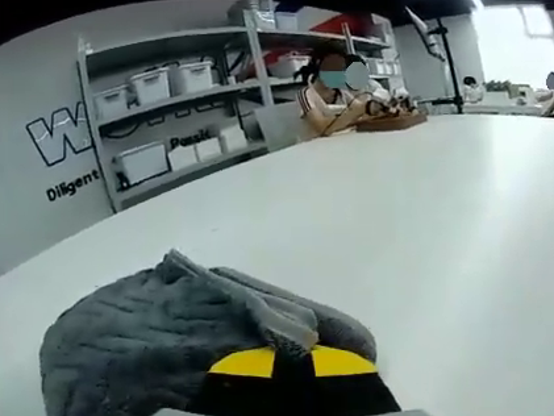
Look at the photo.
The grey folded towel at (146, 336) and pixel (134, 312): how much farther off is the second one in cm? Just the number.
2.2
What is the Euclidean distance between the white table at (455, 250) and the grey folded towel at (146, 336) in cm? Just the number.
25.9
Hey, which is nearer the camera, the white table at (455, 250) or pixel (294, 234)?
white table at (455, 250)
Of pixel (416, 70) and pixel (212, 162), which has the smaller depth?
pixel (212, 162)
